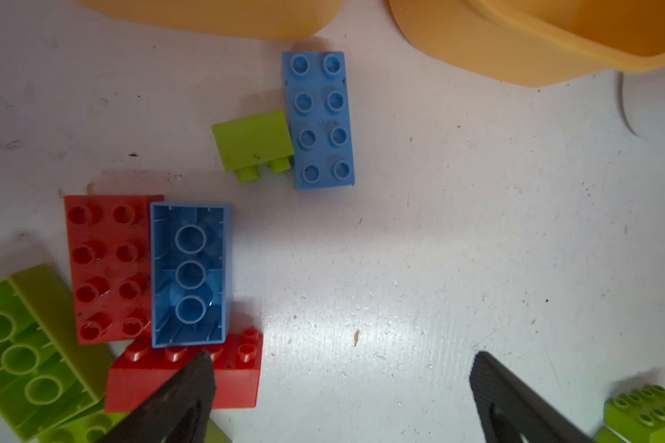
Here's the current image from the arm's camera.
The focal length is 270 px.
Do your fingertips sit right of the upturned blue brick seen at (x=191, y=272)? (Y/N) Y.
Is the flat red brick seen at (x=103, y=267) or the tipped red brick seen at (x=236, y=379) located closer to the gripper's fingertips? The tipped red brick.
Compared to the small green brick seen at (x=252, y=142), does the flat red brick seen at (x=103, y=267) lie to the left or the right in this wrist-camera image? Left.
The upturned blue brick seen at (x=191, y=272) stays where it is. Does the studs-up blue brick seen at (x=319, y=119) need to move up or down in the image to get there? Down.
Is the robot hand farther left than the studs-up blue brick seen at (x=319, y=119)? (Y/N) N.
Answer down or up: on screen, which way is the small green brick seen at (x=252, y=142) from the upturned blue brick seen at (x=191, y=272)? Up.
